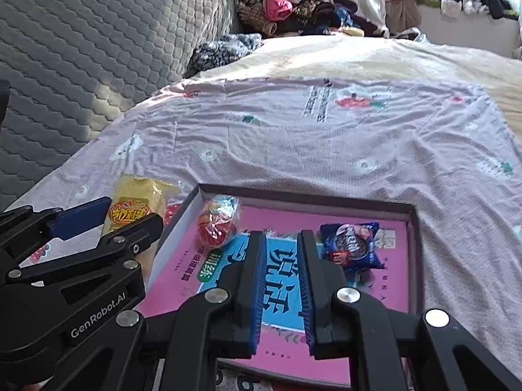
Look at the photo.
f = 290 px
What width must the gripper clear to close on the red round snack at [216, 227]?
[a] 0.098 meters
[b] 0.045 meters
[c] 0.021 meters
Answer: b
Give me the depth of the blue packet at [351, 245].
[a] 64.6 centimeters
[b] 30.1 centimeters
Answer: b
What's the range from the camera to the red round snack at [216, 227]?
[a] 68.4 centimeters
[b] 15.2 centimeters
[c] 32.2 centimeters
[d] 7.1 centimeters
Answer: c
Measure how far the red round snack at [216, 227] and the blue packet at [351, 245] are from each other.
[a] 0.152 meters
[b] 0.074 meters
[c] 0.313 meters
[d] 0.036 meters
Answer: a
